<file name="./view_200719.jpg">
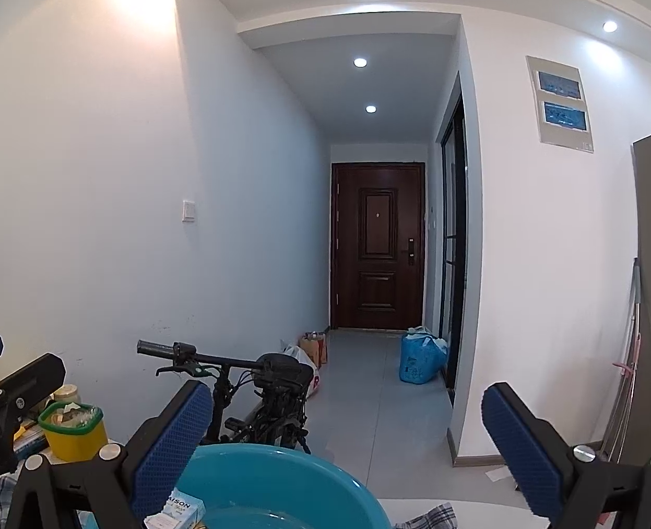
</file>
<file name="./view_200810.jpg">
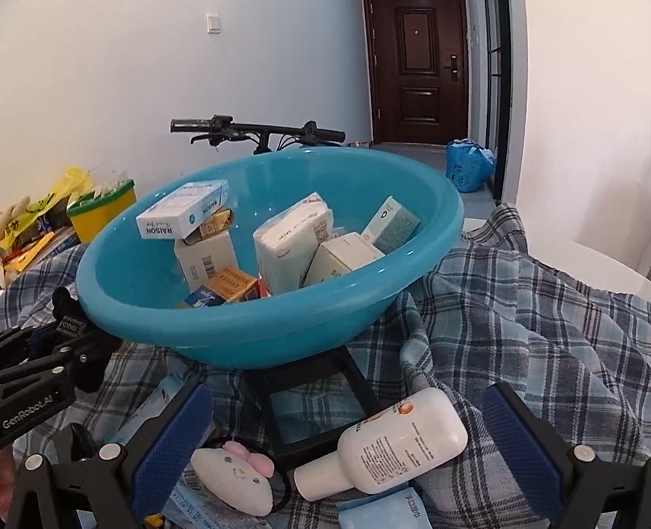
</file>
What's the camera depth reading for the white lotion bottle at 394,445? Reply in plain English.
Looks like 12 centimeters.
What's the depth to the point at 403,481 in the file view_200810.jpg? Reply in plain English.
Close to 12 centimeters.
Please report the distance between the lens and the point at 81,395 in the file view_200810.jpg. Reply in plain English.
20 centimeters.
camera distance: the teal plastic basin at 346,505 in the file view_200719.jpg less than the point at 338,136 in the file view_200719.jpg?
Yes
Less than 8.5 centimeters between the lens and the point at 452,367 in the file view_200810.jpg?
No
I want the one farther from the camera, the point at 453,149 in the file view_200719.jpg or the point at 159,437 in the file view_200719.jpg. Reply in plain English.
The point at 453,149 in the file view_200719.jpg, I'd say.
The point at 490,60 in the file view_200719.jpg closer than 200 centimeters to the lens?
Yes
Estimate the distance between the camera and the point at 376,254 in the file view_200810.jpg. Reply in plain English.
The camera is 23 centimeters from the point at 376,254 in the file view_200810.jpg.
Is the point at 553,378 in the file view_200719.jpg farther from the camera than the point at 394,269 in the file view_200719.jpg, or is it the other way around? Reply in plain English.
The point at 394,269 in the file view_200719.jpg sits farther back.
